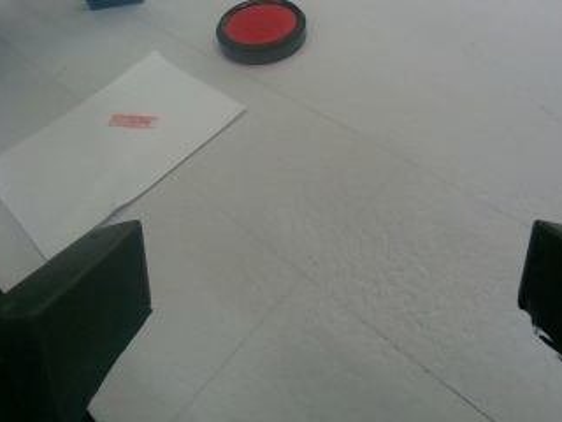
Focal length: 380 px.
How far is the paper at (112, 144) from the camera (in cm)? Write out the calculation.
True span ≈ 14.7 cm
Opposite edges: (13, 214), (202, 83)
Span in pixels = √((202 - 13)² + (214 - 83)²) = 230 px
Depth = focal length · true span / span in pixels = 380 · 14.7 / 230 = 24.3 cm
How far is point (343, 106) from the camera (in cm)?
25.1
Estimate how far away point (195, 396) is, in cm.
16.4
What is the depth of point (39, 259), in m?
0.208
